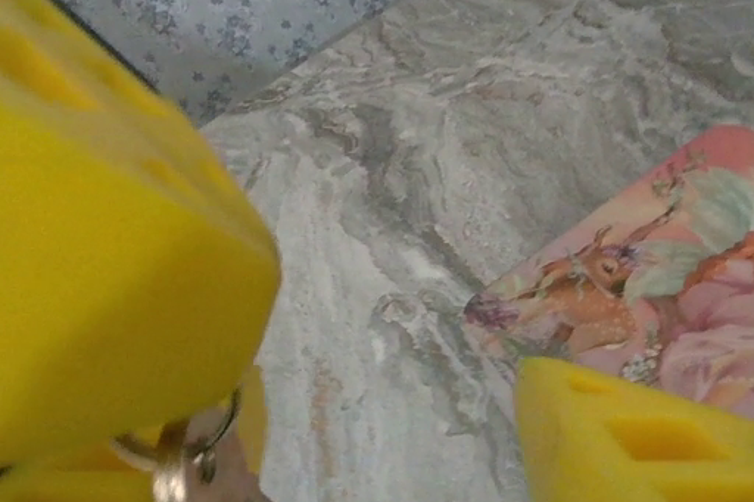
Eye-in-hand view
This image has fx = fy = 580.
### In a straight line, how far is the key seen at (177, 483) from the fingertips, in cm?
~4.0 cm.

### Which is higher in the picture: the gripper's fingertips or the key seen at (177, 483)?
The gripper's fingertips.

